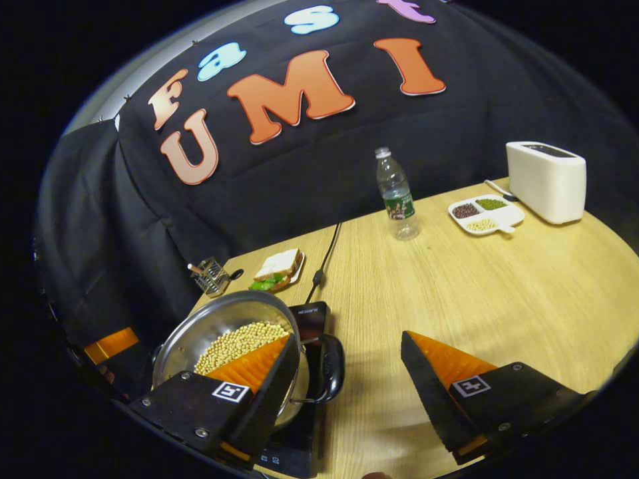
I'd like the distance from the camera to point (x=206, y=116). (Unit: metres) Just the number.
0.551
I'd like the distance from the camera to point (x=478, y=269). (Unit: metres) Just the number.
0.281
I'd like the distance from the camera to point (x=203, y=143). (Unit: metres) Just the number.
0.615
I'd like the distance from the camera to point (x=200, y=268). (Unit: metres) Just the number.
0.569
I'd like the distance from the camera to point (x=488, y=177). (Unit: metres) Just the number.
0.556
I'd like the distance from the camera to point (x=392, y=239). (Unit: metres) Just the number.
0.482
